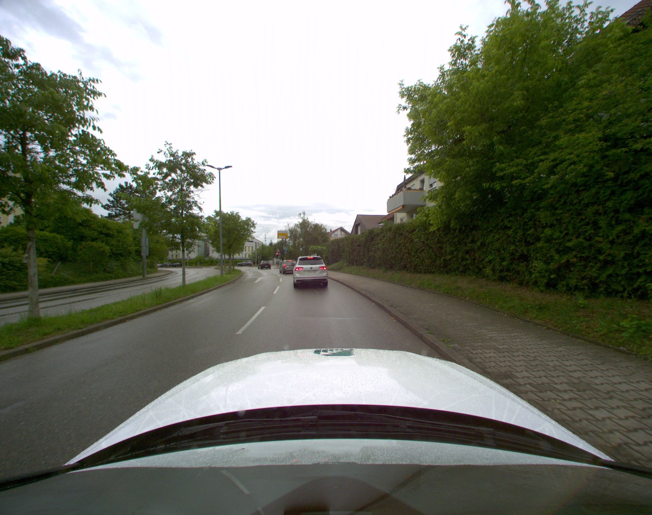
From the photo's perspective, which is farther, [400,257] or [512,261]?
[400,257]

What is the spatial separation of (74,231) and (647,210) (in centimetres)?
3217

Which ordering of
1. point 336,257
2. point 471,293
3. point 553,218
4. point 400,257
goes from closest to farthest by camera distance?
1. point 553,218
2. point 471,293
3. point 400,257
4. point 336,257

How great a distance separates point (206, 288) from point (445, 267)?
11.3 meters

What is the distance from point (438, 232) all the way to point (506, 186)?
2914 mm

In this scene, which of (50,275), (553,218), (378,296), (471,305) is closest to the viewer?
(553,218)

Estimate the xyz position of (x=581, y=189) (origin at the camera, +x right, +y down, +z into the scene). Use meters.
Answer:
(4.91, -1.29, 4.77)

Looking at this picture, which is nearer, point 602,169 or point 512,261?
point 602,169

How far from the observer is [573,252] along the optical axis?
479cm

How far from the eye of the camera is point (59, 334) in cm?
505

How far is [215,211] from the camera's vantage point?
22.1 metres

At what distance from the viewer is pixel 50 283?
51.2 feet

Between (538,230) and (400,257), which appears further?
(400,257)

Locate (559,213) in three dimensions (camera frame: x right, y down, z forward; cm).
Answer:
(470, -85, 502)

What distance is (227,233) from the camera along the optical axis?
22077 millimetres

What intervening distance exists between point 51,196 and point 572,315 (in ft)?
36.8

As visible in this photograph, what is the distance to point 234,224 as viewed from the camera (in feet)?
70.6

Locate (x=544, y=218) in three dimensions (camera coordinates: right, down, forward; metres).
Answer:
(4.71, -0.81, 5.36)

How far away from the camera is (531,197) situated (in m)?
5.99

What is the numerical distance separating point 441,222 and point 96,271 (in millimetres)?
26195

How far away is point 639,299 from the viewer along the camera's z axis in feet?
13.1

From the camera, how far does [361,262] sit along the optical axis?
20684mm

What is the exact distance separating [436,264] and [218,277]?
1423cm
